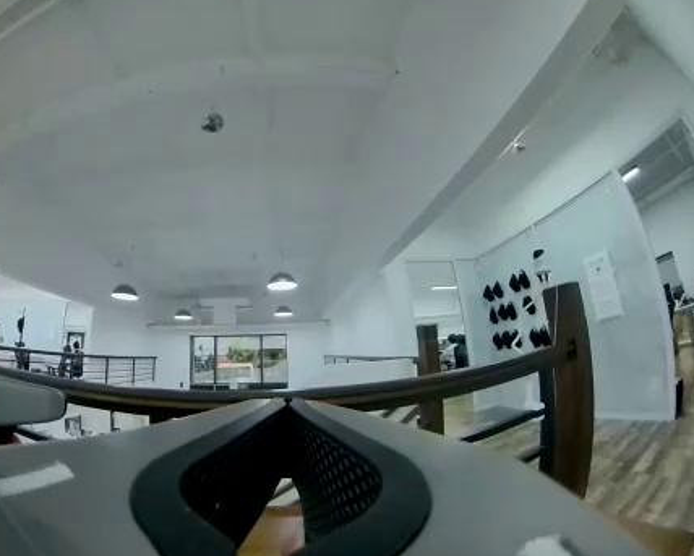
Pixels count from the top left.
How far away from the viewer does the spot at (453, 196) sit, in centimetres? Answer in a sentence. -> In camera coordinates, the spot at (453, 196) has a depth of 187 cm.
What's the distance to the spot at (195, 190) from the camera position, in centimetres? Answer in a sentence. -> From the lens, the spot at (195, 190) is about 295 cm away.
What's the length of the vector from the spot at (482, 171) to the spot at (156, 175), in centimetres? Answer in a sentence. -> The spot at (482, 171) and the spot at (156, 175) sit about 363 cm from each other.
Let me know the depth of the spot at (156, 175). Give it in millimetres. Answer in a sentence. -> In this image, the depth of the spot at (156, 175) is roughly 2489 mm.
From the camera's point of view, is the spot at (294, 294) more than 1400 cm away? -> No.
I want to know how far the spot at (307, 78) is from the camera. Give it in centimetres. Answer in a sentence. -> From where the picture was taken, the spot at (307, 78) is about 199 cm away.
